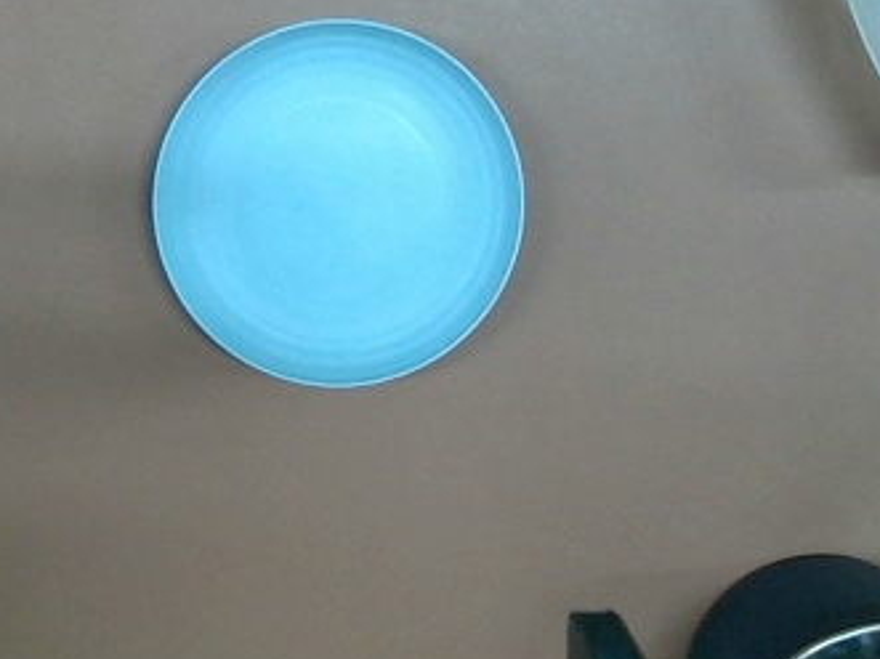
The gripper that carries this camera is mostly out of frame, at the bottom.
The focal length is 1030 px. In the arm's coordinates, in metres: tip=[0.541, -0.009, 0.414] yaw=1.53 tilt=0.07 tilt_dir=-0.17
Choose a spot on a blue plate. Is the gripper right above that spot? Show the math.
Blue plate: at (338, 189)
Spot straight below the gripper: (315, 224)
Offset right in the image ≈ 0.013 m
Offset up in the image ≈ 0.020 m
Image right, in the arm's axes = (cos(yaw), sin(yaw)) = (cos(1.53), sin(1.53)) = (0.041, 0.999)
Image up, in the arm's axes = (-sin(yaw), cos(yaw)) = (-0.999, 0.041)
Move = offset right × image right + offset up × image up = 0.013 × (0.041, 0.999) + 0.020 × (-0.999, 0.041) = (-0.019, 0.014) m
New position = tip + move = (0.541, -0.009) + (-0.019, 0.014) = (0.522, 0.005) m
Length of the move = √((-0.019)² + 0.014²) = 0.024 m
Lined up (within 0.02 m)? 0.024 ≥ 0.02, so no
